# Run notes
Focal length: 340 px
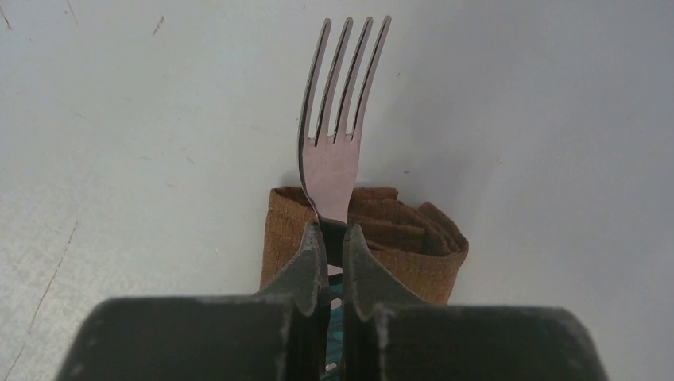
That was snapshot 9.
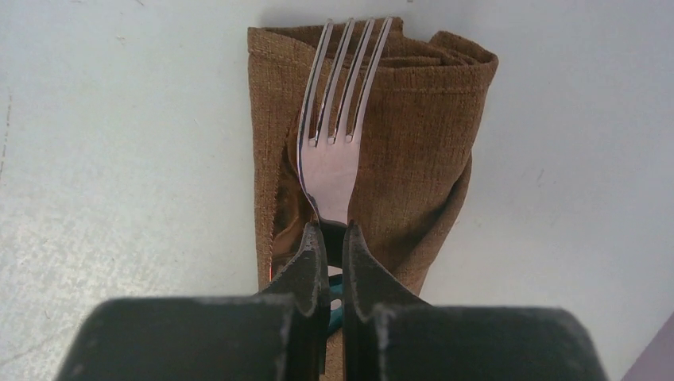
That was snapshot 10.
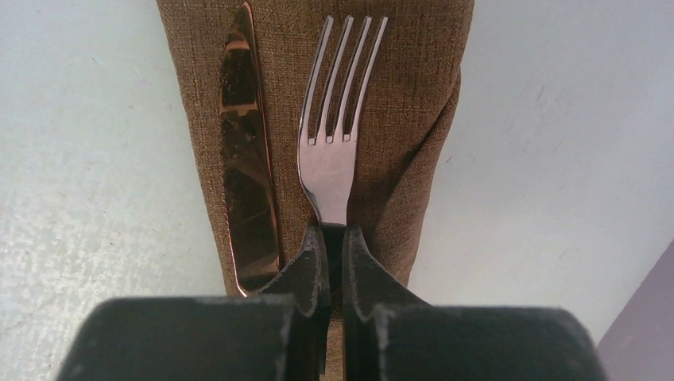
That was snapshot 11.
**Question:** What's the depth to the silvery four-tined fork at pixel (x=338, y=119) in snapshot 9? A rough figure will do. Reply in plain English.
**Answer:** About 140 millimetres.

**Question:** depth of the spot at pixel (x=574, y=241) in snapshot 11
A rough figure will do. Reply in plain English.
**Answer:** Maybe 230 millimetres.

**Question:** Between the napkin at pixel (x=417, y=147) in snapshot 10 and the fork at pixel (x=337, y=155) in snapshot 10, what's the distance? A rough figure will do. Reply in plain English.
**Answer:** I get 37 millimetres.

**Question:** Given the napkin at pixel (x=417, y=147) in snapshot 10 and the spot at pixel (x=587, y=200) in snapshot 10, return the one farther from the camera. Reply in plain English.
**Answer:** The spot at pixel (x=587, y=200) in snapshot 10 is farther.

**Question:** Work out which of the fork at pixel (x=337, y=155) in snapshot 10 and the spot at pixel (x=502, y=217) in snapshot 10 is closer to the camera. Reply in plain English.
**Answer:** The fork at pixel (x=337, y=155) in snapshot 10.

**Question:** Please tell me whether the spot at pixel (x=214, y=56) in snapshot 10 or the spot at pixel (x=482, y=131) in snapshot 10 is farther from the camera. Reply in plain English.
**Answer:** It's the spot at pixel (x=482, y=131) in snapshot 10.

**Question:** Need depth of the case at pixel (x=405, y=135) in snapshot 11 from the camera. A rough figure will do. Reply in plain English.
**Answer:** 144 millimetres from the camera.

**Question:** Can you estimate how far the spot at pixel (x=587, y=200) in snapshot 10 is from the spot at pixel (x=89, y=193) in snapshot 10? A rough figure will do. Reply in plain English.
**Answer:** Close to 289 millimetres.

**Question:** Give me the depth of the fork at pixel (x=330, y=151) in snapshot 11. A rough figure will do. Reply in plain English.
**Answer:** Its depth is about 140 millimetres.

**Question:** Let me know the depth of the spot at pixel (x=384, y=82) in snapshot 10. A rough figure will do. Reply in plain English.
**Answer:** 144 millimetres, roughly.

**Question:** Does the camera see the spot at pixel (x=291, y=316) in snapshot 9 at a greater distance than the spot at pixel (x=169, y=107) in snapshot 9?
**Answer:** nope

